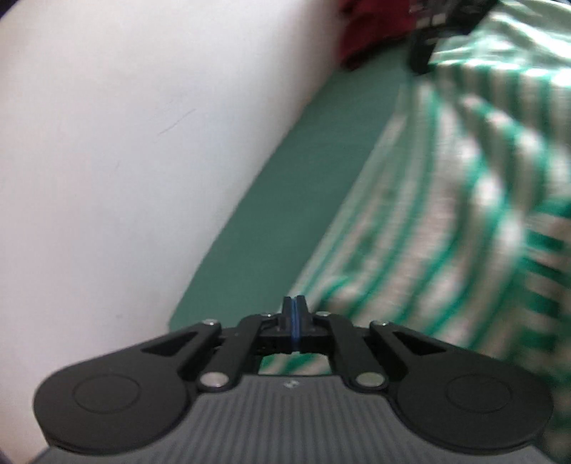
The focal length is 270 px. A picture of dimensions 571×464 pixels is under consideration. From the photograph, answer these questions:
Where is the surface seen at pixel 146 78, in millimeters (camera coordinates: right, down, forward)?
(-150, -168, 205)

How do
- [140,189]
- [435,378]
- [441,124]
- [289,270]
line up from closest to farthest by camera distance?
[435,378]
[441,124]
[289,270]
[140,189]

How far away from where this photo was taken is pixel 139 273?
28.5cm

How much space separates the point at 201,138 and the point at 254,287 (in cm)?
16.7

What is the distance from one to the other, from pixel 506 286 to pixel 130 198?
323 millimetres

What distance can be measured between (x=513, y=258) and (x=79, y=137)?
360 millimetres

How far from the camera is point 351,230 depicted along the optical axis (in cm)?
17.4

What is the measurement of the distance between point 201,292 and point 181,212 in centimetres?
9.7

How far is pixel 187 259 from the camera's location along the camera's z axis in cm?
30.7

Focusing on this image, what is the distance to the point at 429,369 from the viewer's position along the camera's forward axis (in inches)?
2.45

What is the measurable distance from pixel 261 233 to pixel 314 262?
0.285ft

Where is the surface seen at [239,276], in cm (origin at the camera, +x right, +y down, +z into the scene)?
(-5.0, 3.5, 25.2)

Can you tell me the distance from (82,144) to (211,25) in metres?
0.188

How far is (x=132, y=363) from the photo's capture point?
61 mm

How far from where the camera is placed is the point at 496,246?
0.097 metres

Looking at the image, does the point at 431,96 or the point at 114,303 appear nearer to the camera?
the point at 431,96

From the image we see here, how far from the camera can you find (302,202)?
0.232 meters

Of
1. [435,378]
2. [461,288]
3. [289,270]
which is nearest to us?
[435,378]

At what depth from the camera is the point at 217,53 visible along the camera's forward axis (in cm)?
22.5

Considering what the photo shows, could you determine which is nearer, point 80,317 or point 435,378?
point 435,378

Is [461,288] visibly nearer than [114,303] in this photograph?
Yes

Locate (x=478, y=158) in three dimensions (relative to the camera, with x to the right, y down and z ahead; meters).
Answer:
(0.105, -0.046, 0.116)

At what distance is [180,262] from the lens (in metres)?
0.304
